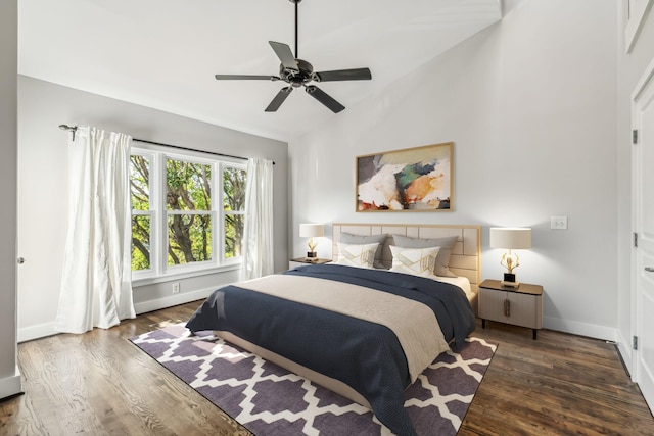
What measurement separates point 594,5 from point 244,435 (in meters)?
4.53

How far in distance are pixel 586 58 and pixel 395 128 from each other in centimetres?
200

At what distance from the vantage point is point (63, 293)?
305cm

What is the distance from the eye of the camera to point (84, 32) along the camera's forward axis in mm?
2533

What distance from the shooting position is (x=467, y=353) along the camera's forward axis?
2.57 metres

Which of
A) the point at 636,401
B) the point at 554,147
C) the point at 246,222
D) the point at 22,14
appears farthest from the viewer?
the point at 246,222

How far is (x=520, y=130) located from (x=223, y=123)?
3.81m

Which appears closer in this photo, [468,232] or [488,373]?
[488,373]

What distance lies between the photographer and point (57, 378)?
2.24 meters

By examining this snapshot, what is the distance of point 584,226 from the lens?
2.92 meters

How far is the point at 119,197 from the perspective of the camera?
338cm

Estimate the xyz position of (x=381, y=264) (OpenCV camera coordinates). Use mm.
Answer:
(731, 629, 4027)

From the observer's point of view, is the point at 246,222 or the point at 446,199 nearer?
the point at 446,199

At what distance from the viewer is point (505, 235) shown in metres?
2.95

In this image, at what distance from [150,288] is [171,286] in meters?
0.25

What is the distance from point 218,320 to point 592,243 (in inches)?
142

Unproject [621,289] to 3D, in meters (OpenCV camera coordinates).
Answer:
(2.64, 0.64, 2.70)

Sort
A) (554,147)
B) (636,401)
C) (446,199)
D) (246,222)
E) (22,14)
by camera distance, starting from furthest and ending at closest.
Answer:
(246,222) > (446,199) > (554,147) > (22,14) > (636,401)

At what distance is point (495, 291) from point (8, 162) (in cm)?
407

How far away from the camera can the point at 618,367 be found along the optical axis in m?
2.35

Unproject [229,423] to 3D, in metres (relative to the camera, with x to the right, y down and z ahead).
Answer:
(-0.57, 1.20, 1.76)

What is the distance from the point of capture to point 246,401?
194 centimetres

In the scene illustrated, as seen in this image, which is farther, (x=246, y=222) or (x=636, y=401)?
(x=246, y=222)
